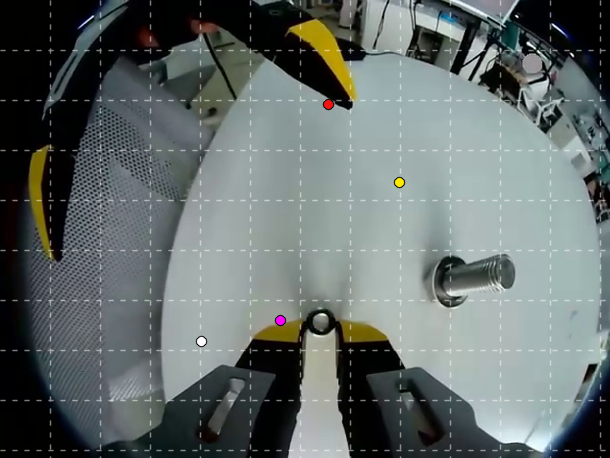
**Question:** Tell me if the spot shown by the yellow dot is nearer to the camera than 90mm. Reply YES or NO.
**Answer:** NO

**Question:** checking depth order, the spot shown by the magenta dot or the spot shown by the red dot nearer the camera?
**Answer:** the spot shown by the magenta dot

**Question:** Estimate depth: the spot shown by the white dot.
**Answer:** 120mm

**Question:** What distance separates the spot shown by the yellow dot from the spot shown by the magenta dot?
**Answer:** 138mm

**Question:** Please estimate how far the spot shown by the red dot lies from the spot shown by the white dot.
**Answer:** 248mm

